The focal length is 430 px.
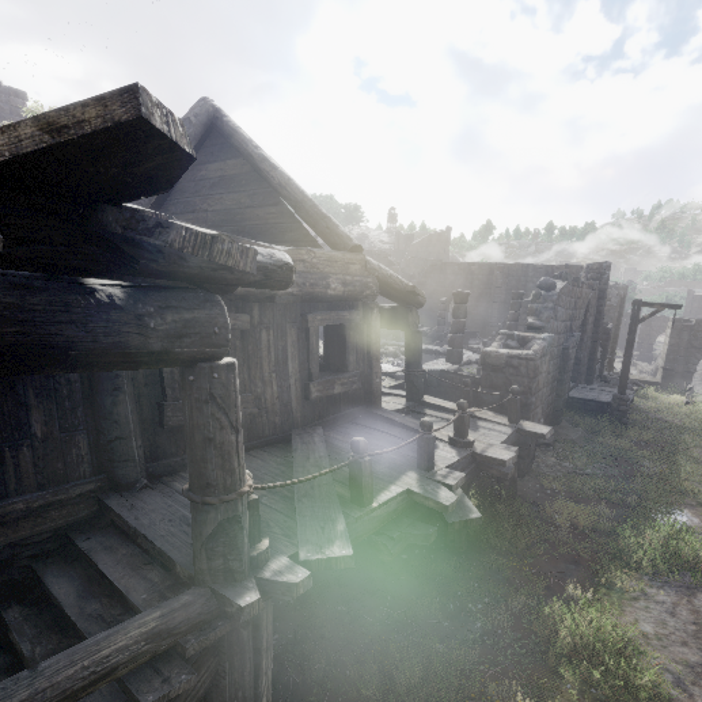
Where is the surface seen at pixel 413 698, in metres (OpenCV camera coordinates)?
(0.68, 3.77, 4.42)

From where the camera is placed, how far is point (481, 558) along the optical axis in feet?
23.2

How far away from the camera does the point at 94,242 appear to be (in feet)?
8.32

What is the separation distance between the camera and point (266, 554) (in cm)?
375

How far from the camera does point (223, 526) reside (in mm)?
3404

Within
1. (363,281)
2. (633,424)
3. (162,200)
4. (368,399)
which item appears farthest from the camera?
(633,424)

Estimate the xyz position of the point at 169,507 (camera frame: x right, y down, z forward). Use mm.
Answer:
(-1887, 1650, 4613)

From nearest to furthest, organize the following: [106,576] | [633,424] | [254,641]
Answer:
[254,641]
[106,576]
[633,424]

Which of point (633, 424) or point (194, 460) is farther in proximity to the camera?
point (633, 424)

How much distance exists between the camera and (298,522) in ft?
14.2

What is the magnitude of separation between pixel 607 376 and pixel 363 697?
29.2 metres

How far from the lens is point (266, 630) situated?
372cm

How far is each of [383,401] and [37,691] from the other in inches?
328

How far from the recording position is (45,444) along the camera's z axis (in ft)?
14.7

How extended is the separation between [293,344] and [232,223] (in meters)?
4.47

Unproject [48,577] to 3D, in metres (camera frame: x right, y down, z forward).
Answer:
(-2.85, 2.16, 4.21)

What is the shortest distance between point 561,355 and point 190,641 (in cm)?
1461

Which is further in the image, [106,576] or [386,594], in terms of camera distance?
[386,594]

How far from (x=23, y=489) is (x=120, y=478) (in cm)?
81

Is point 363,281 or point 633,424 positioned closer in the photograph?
point 363,281

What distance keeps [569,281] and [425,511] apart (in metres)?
11.4

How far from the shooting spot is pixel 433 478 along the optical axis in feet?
19.2

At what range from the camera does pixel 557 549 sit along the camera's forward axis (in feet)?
24.8
